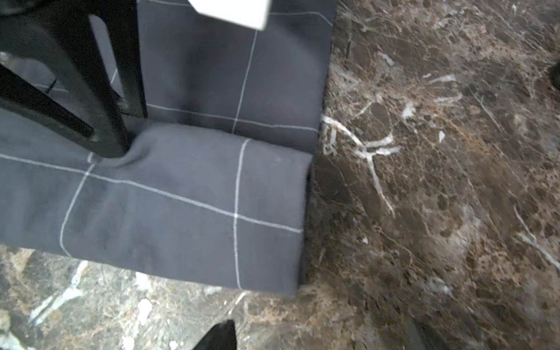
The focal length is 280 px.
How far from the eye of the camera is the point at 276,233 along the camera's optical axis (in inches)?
6.40

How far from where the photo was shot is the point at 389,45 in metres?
0.220

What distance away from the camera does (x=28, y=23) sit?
0.094 m

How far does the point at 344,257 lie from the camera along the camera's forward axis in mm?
185

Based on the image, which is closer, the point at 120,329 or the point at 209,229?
the point at 209,229

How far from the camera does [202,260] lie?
6.77 inches

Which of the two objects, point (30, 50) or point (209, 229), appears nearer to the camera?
point (30, 50)

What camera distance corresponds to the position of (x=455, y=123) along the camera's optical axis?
0.200m

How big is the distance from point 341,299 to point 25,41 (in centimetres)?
18.5

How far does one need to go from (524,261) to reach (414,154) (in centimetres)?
10.2

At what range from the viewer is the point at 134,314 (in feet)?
0.628

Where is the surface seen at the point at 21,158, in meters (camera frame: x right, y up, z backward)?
(-0.155, 0.010, -0.193)

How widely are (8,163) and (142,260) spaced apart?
0.327 feet

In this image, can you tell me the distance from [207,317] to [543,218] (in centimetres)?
24.2

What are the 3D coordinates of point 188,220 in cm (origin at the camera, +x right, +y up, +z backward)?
(-5.2, -2.5, -17.2)

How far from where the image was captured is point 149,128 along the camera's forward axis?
17.4 centimetres
